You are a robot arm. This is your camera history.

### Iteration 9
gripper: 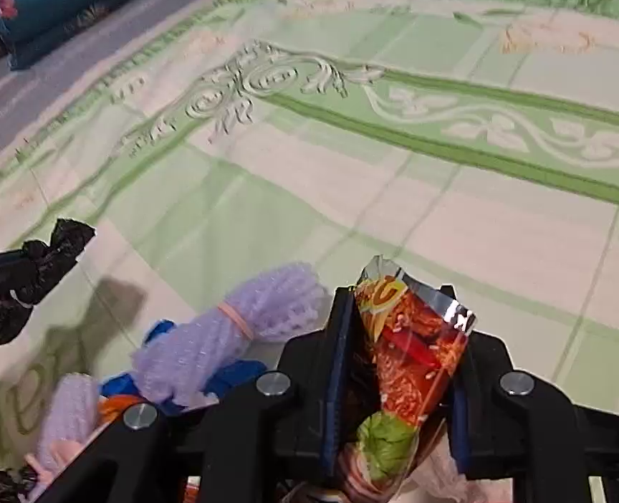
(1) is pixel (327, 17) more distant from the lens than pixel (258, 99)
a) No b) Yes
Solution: b

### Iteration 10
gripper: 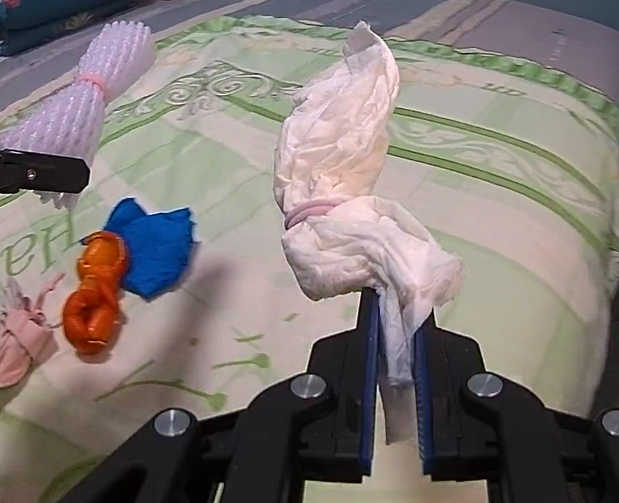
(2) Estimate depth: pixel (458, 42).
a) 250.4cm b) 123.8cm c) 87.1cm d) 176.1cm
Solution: c
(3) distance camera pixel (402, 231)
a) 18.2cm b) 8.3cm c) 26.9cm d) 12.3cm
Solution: d
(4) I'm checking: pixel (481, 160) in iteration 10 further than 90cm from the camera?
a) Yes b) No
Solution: b
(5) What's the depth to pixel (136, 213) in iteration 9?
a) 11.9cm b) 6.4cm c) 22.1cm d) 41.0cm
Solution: d
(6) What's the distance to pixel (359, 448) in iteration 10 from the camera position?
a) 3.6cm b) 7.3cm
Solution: b
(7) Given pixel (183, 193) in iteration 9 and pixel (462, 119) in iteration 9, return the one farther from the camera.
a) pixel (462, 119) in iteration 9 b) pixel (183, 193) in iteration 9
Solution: b
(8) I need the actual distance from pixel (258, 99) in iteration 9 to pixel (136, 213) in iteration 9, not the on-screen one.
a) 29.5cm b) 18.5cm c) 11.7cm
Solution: b
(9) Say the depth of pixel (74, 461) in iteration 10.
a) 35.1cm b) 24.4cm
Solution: b
